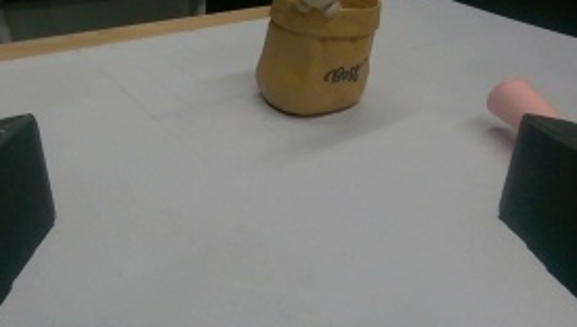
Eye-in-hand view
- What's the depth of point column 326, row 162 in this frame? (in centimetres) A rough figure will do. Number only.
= 29
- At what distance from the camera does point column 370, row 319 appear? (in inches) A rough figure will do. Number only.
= 8
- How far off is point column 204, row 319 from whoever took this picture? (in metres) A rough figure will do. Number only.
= 0.18
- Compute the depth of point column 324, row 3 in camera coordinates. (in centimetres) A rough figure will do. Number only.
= 29
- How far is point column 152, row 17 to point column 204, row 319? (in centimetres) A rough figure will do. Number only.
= 178
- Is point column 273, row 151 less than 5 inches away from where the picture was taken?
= no
